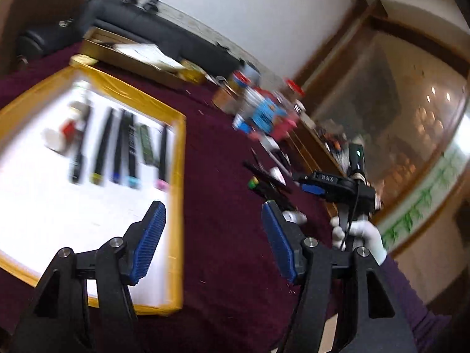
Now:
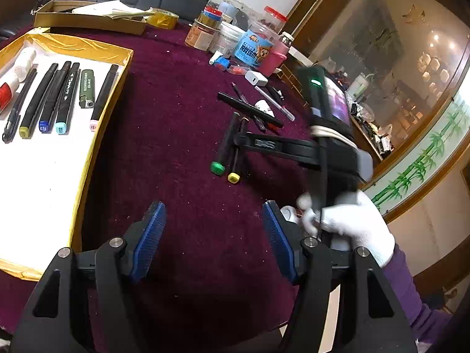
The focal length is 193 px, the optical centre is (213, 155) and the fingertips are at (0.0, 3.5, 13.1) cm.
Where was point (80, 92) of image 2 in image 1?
[142, 148]
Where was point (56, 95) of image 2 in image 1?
[118, 144]
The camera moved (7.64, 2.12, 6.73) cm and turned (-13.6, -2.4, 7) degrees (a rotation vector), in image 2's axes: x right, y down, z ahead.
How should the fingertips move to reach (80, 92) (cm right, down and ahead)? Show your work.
Match in image 1: (142, 148)
Lens distortion: too large to triangulate
Estimated depth: about 19.3 cm
Right of the camera: about -17.1 cm
Down from the camera: about -8.1 cm
From the fingertips = (right, down, depth) - fingertips = (-17.1, -8.1, 19.3) - (0.0, 3.5, 13.1) = (-17.1, -11.6, 6.2) cm
Between the fingers? no
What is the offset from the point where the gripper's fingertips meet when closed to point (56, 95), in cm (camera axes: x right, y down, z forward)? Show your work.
Match in image 1: (118, 144)
Lens distortion: too large to triangulate
Estimated depth: about 16.5 cm
Right of the camera: about -18.9 cm
Down from the camera: about -7.2 cm
From the fingertips = (right, down, depth) - fingertips = (-18.9, -7.2, 16.5) - (0.0, 3.5, 13.1) = (-18.9, -10.7, 3.4) cm
Between the fingers? no
